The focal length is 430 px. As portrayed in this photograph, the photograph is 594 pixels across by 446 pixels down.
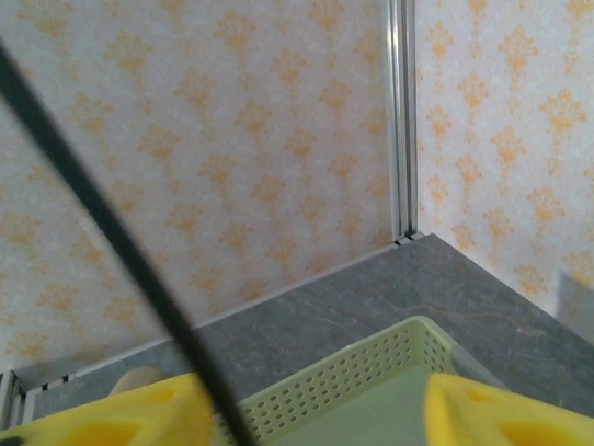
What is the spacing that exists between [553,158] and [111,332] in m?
0.707

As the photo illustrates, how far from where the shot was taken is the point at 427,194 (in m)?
0.778

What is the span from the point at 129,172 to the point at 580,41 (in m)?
0.578

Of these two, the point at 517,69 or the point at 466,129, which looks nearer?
the point at 517,69

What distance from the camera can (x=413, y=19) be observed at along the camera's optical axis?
25.89 inches

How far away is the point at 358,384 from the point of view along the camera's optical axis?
0.519 metres

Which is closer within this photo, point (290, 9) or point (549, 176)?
point (549, 176)

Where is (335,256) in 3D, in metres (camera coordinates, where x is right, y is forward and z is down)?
(0.077, 0.839, 0.067)

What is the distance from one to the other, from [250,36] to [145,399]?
0.605 metres

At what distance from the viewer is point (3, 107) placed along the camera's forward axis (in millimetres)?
534

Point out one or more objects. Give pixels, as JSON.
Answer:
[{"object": "black cable", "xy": [86, 192]}]

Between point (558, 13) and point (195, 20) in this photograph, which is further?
point (195, 20)

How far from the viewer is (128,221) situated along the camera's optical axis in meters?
0.652

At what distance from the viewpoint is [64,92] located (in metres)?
0.550

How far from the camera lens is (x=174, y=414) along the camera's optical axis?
72 millimetres

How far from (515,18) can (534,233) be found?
0.277 m

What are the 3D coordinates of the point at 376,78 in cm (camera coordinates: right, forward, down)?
(13.2, 70.8, -24.0)

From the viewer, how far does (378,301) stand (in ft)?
2.193
